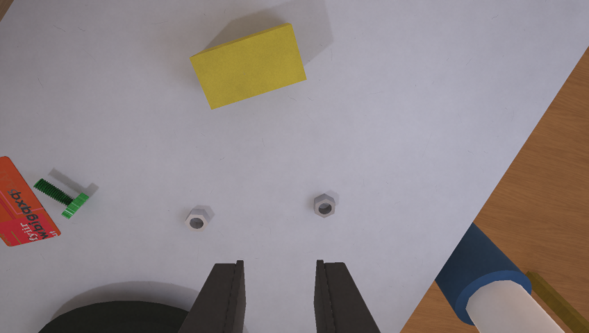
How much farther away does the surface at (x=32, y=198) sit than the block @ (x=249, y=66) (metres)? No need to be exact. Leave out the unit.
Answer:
0.08
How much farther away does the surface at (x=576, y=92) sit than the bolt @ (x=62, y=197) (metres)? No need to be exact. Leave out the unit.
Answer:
0.87
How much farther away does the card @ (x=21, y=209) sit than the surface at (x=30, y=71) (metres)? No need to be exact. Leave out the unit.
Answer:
0.05
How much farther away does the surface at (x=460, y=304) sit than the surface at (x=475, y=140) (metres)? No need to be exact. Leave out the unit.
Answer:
0.07
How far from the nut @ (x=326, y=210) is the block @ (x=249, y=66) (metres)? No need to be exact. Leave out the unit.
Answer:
0.16
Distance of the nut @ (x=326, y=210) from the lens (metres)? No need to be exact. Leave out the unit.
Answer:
0.31
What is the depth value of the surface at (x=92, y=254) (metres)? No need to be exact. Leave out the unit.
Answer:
0.32
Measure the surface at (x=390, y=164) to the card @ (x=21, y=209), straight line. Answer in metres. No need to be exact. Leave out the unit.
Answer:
0.34
